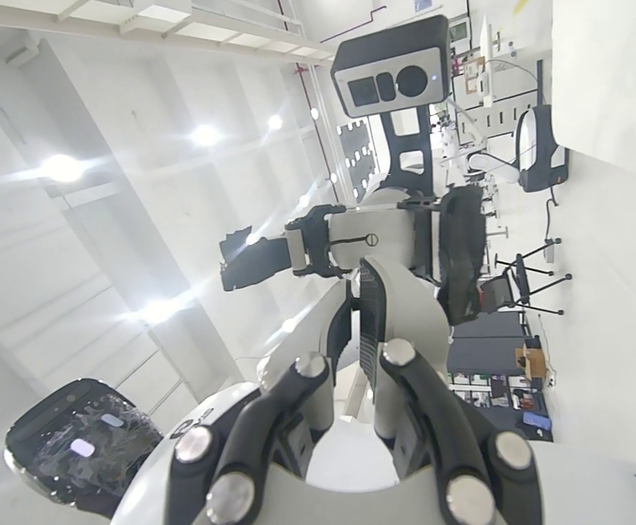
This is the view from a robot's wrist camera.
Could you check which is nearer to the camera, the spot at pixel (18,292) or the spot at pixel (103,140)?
The spot at pixel (18,292)

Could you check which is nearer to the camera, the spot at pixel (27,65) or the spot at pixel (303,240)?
The spot at pixel (303,240)

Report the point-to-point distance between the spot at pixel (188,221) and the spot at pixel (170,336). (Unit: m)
1.88 m

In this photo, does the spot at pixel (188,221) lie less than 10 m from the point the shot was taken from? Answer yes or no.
Yes

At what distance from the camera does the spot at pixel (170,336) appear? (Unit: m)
5.33 m

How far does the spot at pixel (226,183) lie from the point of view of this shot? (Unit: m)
5.90 m

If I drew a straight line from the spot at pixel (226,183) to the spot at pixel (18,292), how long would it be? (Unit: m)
3.13 m

